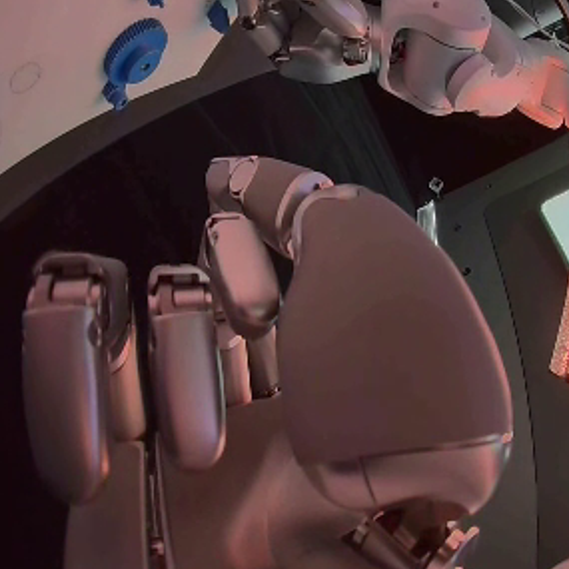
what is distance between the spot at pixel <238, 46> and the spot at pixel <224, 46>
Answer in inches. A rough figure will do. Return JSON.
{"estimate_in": 2}
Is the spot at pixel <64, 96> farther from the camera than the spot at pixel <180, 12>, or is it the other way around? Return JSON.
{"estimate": "spot at pixel <180, 12>"}
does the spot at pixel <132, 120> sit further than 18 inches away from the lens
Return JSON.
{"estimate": false}
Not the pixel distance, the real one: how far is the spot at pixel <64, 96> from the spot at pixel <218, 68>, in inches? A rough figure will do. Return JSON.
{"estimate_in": 11}
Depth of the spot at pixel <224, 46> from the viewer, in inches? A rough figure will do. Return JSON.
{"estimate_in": 13}
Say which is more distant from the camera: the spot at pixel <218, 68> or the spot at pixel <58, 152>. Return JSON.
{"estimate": "spot at pixel <218, 68>"}
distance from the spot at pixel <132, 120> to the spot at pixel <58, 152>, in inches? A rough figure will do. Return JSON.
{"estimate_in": 5}
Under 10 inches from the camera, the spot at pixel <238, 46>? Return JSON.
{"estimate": false}
